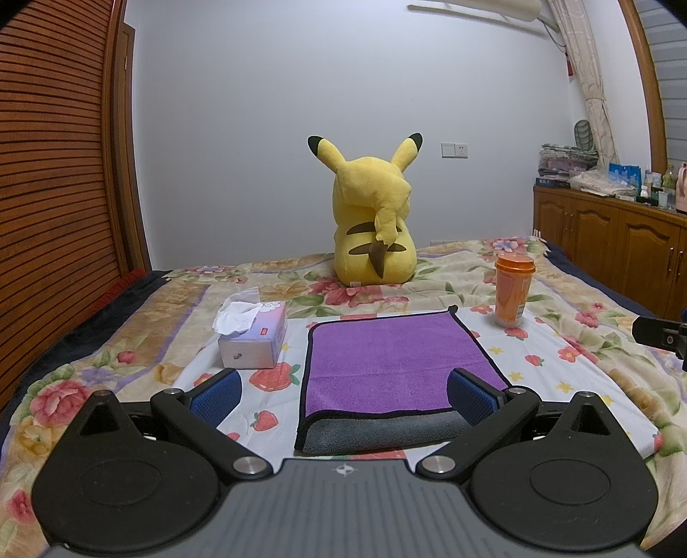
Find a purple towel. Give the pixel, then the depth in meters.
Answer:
[386,356], 0.515 meters

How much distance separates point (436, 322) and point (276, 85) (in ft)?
5.43

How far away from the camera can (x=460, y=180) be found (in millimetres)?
1785

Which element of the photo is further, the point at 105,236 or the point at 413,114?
the point at 413,114

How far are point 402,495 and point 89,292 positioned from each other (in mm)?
939

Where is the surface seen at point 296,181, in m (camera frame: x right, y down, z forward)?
(-0.288, -0.665, 1.731)

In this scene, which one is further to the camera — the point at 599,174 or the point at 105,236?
the point at 599,174

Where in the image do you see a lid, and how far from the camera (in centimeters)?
(515, 263), 53.1 centimeters

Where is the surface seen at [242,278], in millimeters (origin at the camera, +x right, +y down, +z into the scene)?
(-337, -62, 999)

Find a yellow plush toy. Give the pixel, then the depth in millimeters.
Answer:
(373,223), 843 millimeters

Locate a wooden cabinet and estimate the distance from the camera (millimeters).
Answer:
[610,240], 1173 millimeters

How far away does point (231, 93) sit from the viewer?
1.50m

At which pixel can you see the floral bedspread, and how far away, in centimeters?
(129, 326), 62.9 centimeters

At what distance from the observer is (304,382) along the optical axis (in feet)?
1.49

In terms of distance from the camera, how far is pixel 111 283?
0.77 m

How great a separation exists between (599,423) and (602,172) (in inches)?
80.92

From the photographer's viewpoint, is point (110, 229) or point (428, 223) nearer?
point (110, 229)

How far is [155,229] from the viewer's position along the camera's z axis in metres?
1.76

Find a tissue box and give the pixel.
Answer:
(253, 335)

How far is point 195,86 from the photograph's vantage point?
1.45 metres

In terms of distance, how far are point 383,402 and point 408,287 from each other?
48.1 cm

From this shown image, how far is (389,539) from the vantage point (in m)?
0.04

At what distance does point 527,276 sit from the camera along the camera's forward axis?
0.53m
